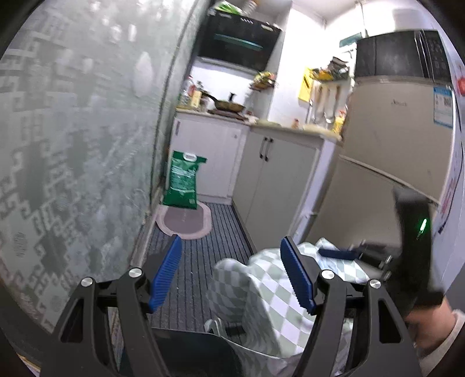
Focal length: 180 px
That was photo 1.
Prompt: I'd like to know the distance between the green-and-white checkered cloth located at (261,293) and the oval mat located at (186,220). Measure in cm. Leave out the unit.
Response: 100.6

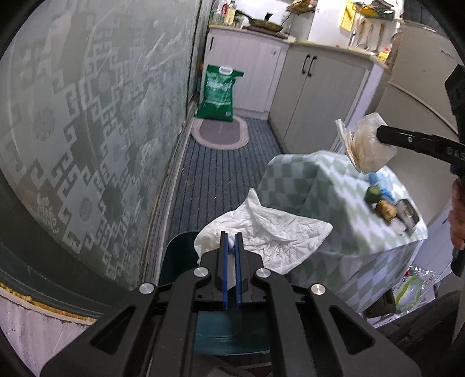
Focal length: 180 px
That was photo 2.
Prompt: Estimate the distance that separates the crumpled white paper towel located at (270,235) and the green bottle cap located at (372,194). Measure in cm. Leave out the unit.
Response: 19.5

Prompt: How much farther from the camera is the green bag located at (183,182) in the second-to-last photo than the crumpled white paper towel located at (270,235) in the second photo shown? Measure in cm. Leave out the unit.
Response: 114.6

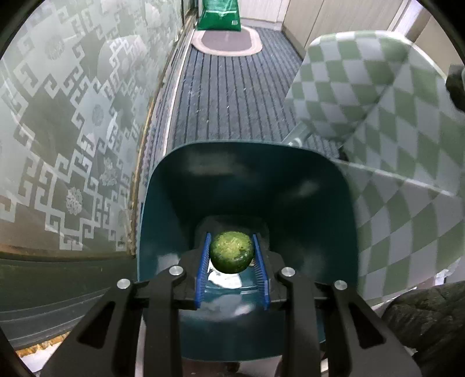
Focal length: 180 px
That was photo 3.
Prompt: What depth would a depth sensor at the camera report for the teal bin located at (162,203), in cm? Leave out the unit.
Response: 19.1

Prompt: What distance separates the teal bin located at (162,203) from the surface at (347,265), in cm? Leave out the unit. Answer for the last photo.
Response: 22.7

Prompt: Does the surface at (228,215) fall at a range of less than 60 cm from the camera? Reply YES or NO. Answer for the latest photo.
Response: YES

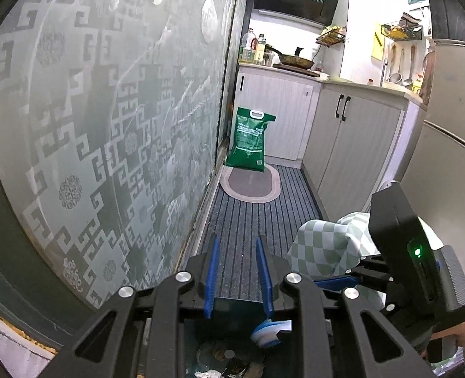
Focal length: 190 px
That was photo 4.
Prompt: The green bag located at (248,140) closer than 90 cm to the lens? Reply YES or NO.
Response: NO

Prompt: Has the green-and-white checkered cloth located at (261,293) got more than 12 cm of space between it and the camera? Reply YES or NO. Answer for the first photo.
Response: YES

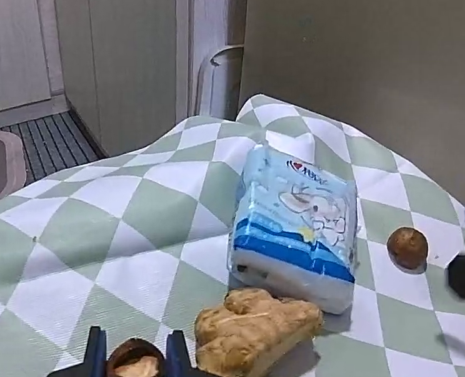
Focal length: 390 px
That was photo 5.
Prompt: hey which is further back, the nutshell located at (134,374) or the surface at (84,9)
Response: surface at (84,9)

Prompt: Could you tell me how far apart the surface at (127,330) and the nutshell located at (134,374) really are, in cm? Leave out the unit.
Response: 2.3

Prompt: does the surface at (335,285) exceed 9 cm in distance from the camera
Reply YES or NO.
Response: YES

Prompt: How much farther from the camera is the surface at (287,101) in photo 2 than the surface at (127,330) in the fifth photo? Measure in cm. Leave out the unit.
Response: 89.1

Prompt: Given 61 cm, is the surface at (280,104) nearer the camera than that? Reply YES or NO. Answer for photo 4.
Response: NO

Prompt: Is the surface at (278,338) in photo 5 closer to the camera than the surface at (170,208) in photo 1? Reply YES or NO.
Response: YES

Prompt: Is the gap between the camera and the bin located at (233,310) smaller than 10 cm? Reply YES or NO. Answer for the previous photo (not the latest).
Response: NO

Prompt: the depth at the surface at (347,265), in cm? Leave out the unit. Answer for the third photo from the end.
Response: 16.3

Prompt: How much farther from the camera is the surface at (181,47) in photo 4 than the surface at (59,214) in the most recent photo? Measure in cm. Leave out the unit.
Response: 12.2

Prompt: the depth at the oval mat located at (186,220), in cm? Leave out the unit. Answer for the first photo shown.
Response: 117.6

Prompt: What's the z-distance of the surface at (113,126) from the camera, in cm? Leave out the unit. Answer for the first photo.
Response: 31.7

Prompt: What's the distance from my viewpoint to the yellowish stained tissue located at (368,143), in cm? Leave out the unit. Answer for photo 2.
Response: 13.7

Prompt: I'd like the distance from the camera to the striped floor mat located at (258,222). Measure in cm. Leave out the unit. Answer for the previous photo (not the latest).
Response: 91.1

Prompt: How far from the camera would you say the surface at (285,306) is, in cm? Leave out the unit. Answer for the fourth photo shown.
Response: 6.7

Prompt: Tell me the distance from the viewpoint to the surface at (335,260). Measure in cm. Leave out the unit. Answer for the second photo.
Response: 17.8

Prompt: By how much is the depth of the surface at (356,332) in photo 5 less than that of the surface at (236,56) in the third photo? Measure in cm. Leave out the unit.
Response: 51.6

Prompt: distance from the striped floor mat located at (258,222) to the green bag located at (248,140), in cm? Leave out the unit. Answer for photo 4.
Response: 61.0

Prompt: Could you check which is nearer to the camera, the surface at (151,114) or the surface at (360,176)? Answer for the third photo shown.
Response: surface at (360,176)

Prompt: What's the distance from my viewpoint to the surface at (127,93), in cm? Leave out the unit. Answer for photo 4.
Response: 17.8

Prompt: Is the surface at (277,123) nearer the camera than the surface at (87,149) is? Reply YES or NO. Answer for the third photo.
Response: NO

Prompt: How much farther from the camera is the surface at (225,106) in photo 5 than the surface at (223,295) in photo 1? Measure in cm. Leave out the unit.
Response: 21.2

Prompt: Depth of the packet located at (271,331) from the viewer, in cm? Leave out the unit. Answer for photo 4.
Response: 14.5

